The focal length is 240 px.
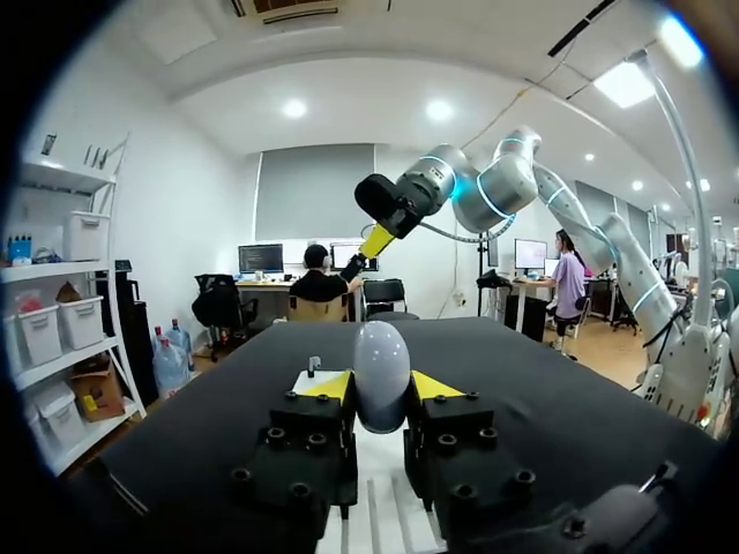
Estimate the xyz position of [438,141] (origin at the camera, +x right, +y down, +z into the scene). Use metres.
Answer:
(0.707, -1.729, 2.584)

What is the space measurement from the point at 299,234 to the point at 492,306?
245.1 centimetres

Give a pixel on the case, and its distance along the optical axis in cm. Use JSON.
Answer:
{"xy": [381, 359], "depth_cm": 9.3}

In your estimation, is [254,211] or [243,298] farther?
[254,211]

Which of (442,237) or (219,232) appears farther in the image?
(442,237)

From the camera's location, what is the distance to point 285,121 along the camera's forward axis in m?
2.012

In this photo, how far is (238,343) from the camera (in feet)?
6.809

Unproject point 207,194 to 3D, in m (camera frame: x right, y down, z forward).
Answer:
(-1.883, -0.946, 2.022)

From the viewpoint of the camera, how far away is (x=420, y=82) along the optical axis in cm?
148.9

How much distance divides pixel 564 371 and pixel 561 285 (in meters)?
1.980

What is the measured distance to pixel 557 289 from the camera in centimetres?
183.4

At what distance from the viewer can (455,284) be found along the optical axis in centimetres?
297.4

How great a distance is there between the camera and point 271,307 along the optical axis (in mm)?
2597

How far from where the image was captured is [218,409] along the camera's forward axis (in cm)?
23.2

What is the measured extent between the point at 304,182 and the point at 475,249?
91.64 inches

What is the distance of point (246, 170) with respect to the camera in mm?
2679

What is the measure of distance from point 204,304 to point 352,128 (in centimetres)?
231.2

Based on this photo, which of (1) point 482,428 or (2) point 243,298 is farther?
(2) point 243,298
